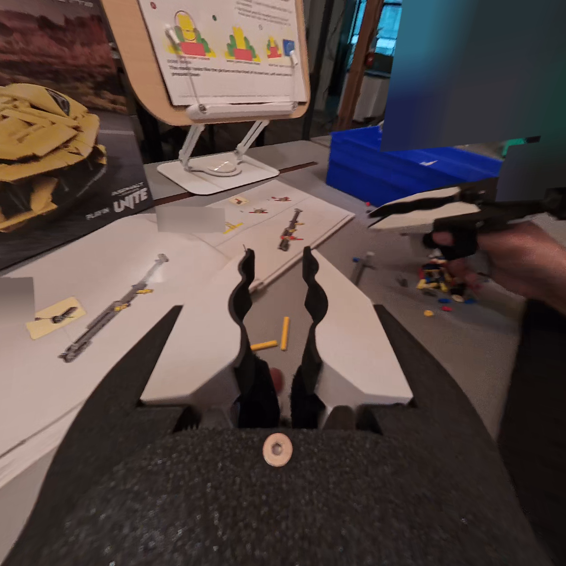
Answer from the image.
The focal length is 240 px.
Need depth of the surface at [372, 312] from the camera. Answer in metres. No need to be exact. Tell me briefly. The surface at [372, 312] sits 0.09 metres from the camera.
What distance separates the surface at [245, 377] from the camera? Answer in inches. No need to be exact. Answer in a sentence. From where the picture was taken, the surface at [245, 377] is about 3 inches away.
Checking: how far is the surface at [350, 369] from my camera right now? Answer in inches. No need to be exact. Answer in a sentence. Looking through the camera, the surface at [350, 369] is about 3 inches away.
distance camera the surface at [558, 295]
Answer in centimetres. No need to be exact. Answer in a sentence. In camera coordinates, the surface at [558, 295] has a depth of 25 centimetres.
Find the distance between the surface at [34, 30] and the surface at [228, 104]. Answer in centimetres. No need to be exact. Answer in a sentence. The segment joining the surface at [34, 30] and the surface at [228, 104] has a length of 21 centimetres.
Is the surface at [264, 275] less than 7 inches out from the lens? No.
